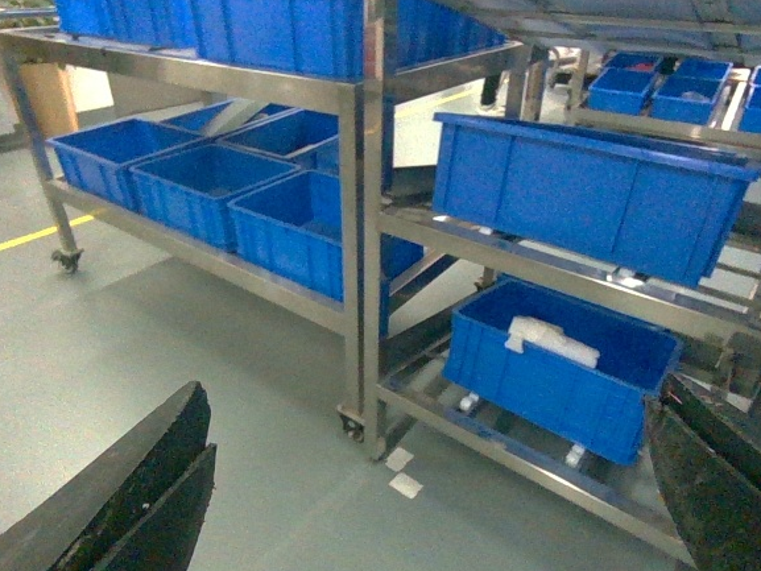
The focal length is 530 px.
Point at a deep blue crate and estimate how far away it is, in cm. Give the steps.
Position in the image: (648, 206)
Endpoints: (441, 145), (731, 225)
Apparent size = √((731 − 441)² + (225 − 145)²) = 301 px
Actual size ≈ 44.5 cm
Depth = focal length × actual size ÷ apparent size = 530 × 44.5 ÷ 301 = 78.4 cm
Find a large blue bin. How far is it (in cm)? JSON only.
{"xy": [103, 173], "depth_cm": 168.0}
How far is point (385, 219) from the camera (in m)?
0.96
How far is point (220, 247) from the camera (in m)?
1.46
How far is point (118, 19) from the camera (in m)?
1.53
